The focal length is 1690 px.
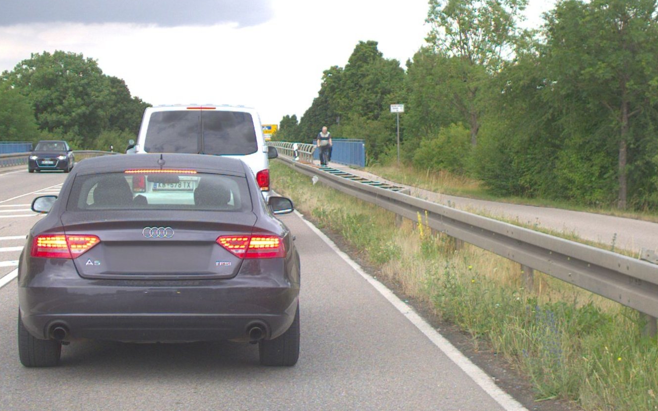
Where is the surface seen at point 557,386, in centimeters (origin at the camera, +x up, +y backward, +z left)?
(-105, -991, -133)

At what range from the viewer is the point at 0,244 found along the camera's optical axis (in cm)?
2399

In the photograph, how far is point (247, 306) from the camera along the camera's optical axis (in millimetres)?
10071

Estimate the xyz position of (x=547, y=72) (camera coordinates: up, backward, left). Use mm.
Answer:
(3137, -40287, -5203)

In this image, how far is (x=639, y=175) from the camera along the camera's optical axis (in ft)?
121

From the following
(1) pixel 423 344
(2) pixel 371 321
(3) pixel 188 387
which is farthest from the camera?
(2) pixel 371 321

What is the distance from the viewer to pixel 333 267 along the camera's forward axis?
65.2ft

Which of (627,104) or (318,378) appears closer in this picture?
(318,378)

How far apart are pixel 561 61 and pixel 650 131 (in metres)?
2.46

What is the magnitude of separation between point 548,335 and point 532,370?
566mm

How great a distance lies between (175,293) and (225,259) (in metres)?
0.37

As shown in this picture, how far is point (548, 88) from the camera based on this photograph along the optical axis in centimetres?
4117

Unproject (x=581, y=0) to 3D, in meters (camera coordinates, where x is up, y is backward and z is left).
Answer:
(4.45, -37.01, -5.51)

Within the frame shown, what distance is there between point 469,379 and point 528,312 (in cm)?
149

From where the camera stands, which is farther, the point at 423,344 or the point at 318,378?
the point at 423,344

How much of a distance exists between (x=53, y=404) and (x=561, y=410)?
9.48ft

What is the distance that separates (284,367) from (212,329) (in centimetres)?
92

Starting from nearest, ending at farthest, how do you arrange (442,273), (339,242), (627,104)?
(442,273)
(339,242)
(627,104)

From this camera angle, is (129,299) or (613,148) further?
(613,148)

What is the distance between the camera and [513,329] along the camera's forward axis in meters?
11.8

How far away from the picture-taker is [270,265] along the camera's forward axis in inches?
407

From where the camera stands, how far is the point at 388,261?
19.8m

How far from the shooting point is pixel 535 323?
11.8 m
